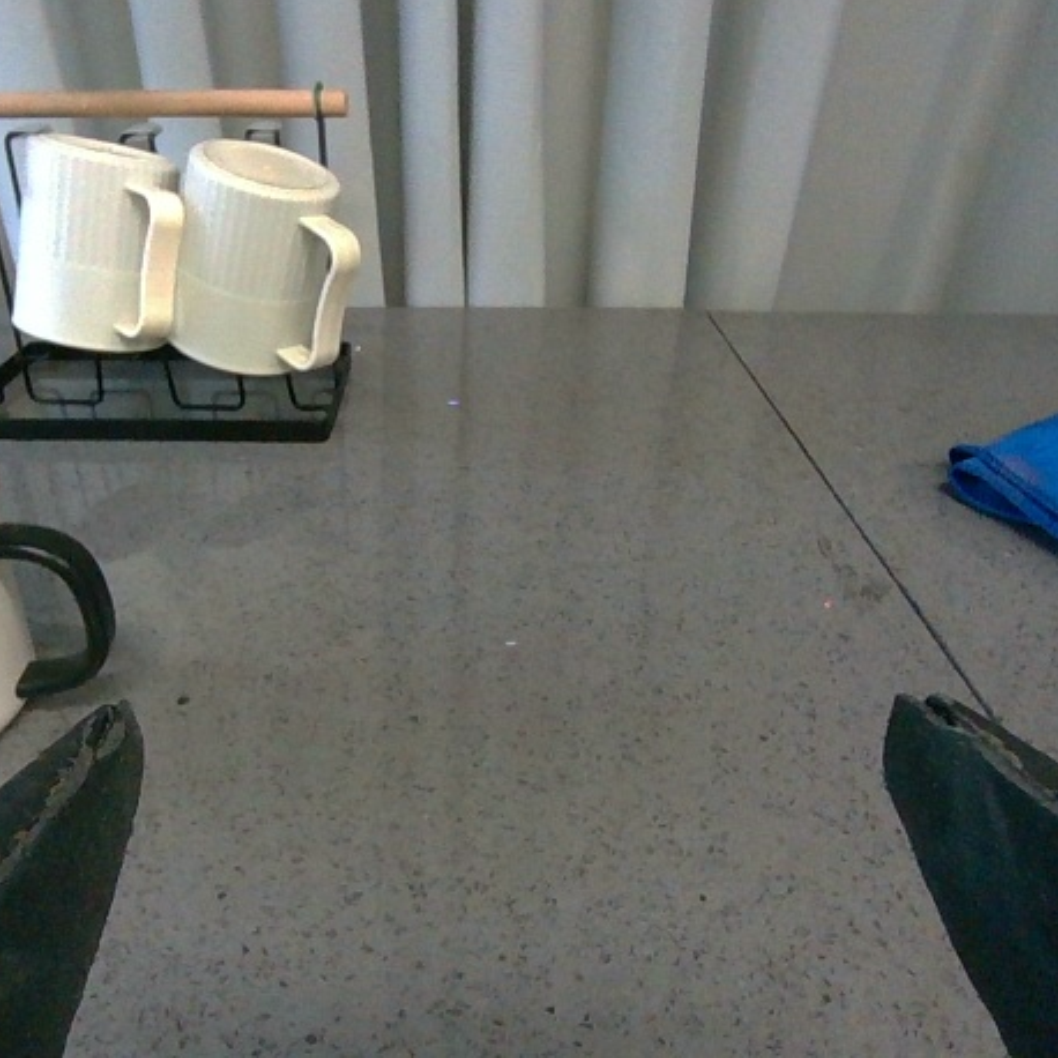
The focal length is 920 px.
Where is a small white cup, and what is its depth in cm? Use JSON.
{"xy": [102, 213], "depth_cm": 42.0}
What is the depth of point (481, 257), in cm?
67.9
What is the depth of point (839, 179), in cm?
65.4
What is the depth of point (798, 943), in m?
0.24
